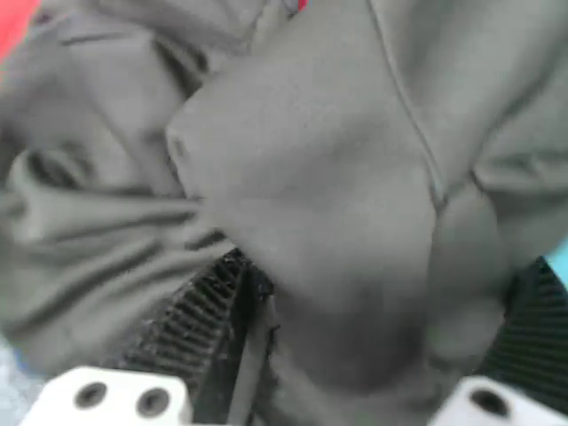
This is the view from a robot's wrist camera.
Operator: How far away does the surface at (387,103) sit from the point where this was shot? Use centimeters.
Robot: 9.8 centimeters
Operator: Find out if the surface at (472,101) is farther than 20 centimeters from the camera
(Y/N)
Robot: N
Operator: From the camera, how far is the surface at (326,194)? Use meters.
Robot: 0.100 meters
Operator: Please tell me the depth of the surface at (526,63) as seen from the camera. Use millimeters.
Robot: 95 millimeters
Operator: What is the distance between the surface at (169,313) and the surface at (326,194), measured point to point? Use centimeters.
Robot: 4.6 centimeters
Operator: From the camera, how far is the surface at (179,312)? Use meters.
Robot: 0.090 meters
